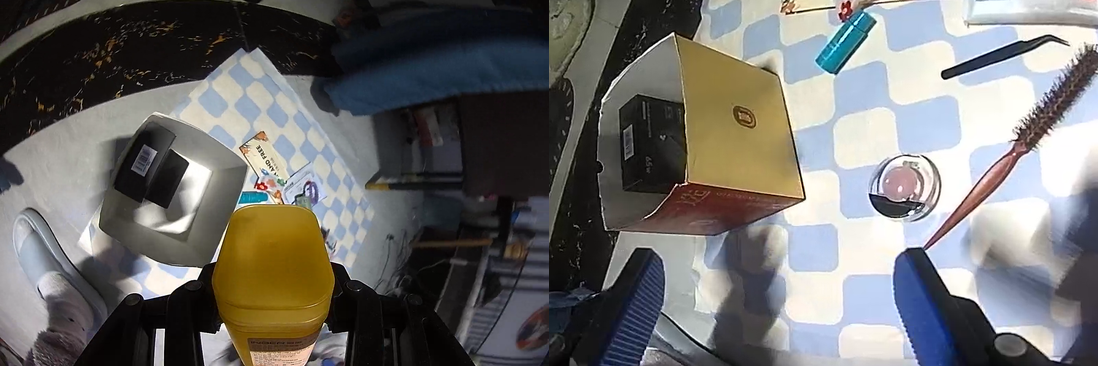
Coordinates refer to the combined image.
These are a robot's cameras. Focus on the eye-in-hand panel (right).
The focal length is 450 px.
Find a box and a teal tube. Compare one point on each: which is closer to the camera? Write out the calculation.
Box: pixel (712, 144), depth ≈ 37.4 cm
Teal tube: pixel (845, 41), depth ≈ 42.5 cm
Compare the depths: 37.4 < 42.5
Closer: box
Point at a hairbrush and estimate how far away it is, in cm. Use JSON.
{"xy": [1027, 144], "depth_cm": 30.8}
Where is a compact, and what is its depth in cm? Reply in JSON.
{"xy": [903, 188], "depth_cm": 35.7}
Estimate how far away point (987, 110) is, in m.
0.338
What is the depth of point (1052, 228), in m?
0.288
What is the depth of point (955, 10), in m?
0.369
